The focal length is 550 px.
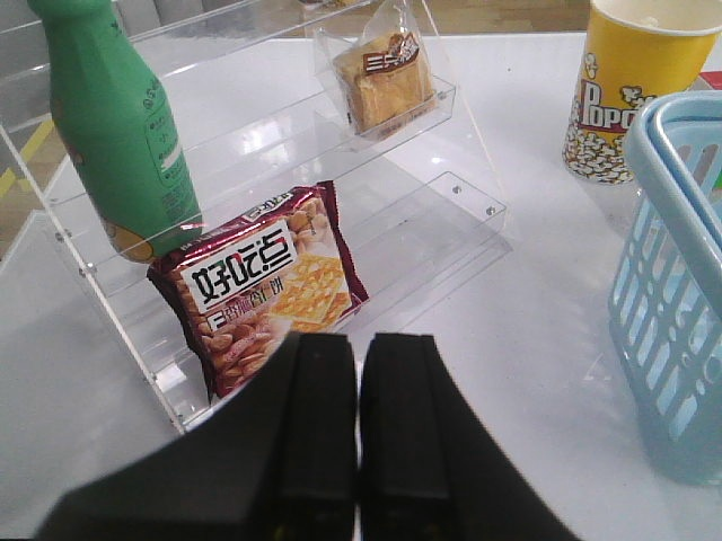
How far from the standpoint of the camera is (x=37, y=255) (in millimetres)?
543

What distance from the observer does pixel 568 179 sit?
61.0 cm

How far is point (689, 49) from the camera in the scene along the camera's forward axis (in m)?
0.473

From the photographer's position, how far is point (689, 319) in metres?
0.333

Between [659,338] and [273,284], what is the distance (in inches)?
10.51

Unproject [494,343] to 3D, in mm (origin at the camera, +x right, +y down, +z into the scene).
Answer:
(110, 81, 461)

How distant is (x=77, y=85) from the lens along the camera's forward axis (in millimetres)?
305

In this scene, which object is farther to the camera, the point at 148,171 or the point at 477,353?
the point at 477,353

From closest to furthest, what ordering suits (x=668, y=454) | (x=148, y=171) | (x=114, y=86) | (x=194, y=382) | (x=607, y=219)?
(x=114, y=86), (x=148, y=171), (x=668, y=454), (x=194, y=382), (x=607, y=219)

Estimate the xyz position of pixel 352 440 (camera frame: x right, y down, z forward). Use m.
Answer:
(-0.001, 0.028, 0.081)

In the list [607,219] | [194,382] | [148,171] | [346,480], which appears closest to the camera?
[346,480]

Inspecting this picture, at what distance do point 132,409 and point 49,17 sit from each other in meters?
0.281

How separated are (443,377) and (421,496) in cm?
3.1

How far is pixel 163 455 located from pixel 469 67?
0.792 metres

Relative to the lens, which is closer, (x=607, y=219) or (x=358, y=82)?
(x=358, y=82)

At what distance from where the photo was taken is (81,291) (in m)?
0.510

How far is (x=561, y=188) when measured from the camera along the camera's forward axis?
59.9cm

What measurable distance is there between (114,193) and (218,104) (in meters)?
0.426

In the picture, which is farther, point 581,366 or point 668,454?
point 581,366

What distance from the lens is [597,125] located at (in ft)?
1.833

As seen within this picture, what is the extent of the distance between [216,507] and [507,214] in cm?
54.1

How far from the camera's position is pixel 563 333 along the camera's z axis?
46.7 cm

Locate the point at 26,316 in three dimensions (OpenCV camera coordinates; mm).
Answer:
(-295, 62, 491)
